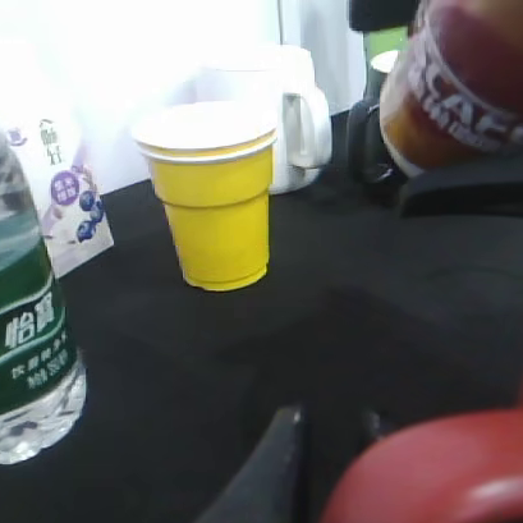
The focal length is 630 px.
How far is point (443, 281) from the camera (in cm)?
32.6
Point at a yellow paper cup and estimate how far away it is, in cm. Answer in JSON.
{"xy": [206, 150], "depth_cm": 28.9}
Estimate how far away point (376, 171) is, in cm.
39.8
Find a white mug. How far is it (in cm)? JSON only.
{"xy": [276, 73], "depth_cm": 41.7}
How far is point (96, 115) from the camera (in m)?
0.44
